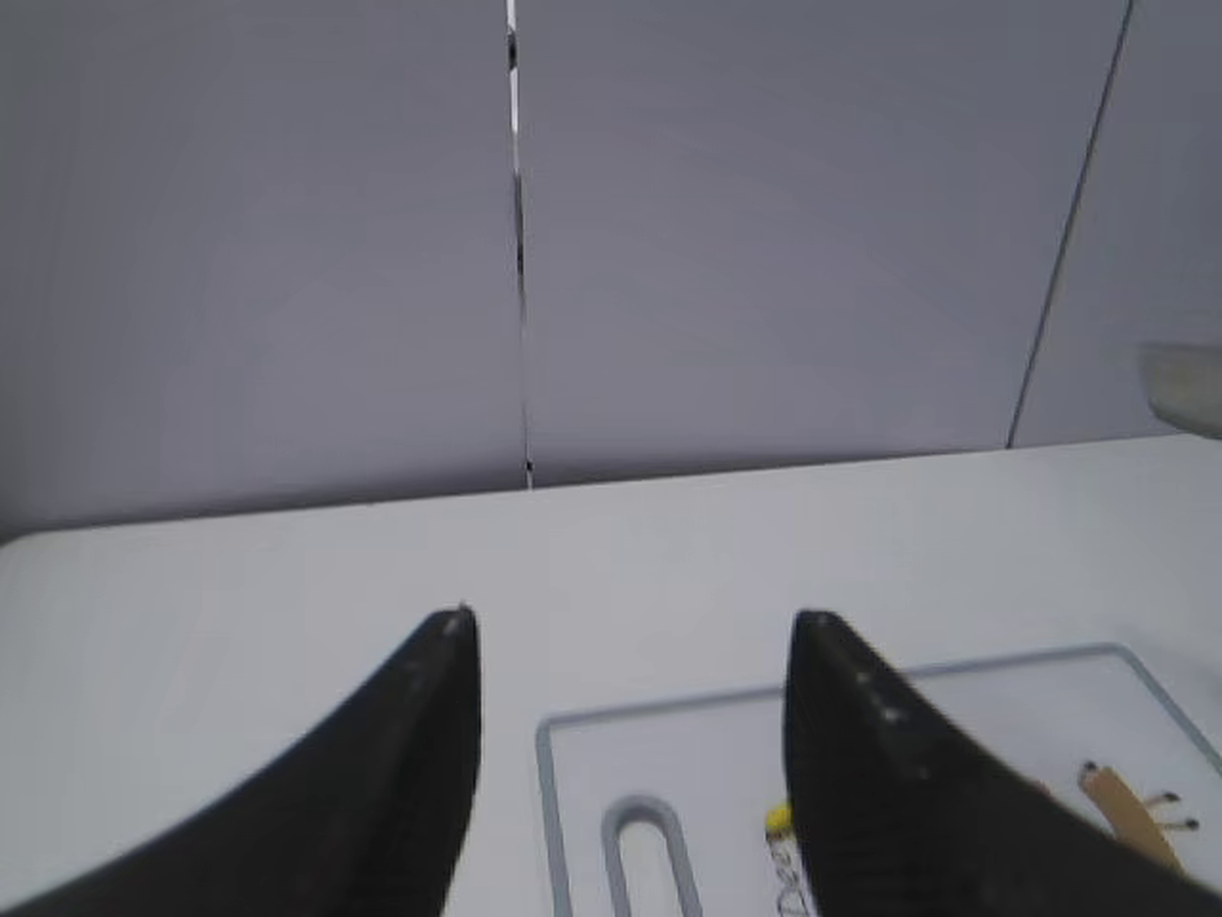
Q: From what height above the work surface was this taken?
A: It's 432 millimetres up.
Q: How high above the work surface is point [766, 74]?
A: It's 294 millimetres up.
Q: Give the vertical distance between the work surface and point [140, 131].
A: It's 286 millimetres up.
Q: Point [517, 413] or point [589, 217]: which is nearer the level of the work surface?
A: Point [517, 413] is lower.
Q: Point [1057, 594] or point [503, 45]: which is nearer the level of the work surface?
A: It's point [1057, 594].
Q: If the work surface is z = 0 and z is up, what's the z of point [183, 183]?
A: Its height is 253 millimetres.
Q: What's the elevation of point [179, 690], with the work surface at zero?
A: It's 0 millimetres up.
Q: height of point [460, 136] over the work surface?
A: Its height is 270 millimetres.
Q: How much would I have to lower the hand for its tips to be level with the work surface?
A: I'd estimate 339 millimetres.
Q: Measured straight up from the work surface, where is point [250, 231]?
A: It's 220 millimetres up.
